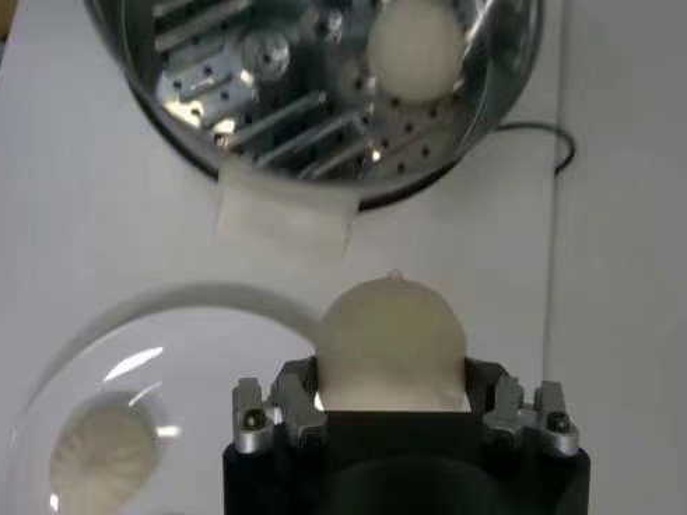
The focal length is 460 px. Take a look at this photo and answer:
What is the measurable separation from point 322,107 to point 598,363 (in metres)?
0.429

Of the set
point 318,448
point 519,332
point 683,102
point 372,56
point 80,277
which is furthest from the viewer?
point 683,102

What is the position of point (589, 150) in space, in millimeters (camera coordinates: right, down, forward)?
(310, -135, 558)

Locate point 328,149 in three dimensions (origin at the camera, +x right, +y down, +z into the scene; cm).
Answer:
(-1.1, -8.4, 35.6)

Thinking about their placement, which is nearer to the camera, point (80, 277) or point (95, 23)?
point (95, 23)

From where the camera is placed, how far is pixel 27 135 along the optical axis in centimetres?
46.0

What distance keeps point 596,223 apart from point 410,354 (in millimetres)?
448

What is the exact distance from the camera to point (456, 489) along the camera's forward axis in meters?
0.125

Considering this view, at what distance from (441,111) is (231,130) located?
0.161m

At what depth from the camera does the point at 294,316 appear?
475 mm

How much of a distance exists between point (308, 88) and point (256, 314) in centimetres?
22.0

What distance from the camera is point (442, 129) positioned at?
0.356m

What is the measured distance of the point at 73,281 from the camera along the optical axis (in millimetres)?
448

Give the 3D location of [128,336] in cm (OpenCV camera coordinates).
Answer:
(-19.9, 7.3, 43.5)

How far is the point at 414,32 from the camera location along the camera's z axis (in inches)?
12.72

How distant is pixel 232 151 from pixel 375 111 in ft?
0.374

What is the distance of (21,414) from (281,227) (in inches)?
12.07

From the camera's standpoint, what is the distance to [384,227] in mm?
503

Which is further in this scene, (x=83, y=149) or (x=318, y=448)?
(x=83, y=149)

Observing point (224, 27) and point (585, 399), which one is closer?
point (224, 27)

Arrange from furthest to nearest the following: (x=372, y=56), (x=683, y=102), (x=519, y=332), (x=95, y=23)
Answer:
(x=683, y=102)
(x=519, y=332)
(x=372, y=56)
(x=95, y=23)

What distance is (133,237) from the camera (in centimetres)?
46.2

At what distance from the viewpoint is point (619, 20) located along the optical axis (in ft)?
1.950
